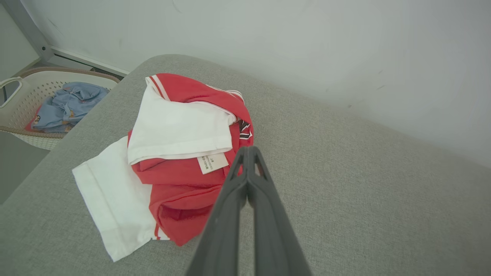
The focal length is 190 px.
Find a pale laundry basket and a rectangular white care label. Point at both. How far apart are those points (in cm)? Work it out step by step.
Pale laundry basket: at (43, 79), depth ≈ 53.7 cm
Rectangular white care label: at (212, 162), depth ≈ 21.6 cm
Difference across the image ≈ 59.9 cm
Depth difference = 53.7 - 21.6 = 32.1 cm
Total distance = √(difference across the image² + depth difference²) = √(59.9² + 32.1²) = 68.0 cm
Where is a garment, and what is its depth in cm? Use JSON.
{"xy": [185, 189], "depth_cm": 19.9}
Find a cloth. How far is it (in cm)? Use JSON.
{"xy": [113, 191], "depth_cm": 21.0}
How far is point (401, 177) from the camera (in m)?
0.298
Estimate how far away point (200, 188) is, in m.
0.204
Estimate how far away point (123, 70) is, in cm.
65.8
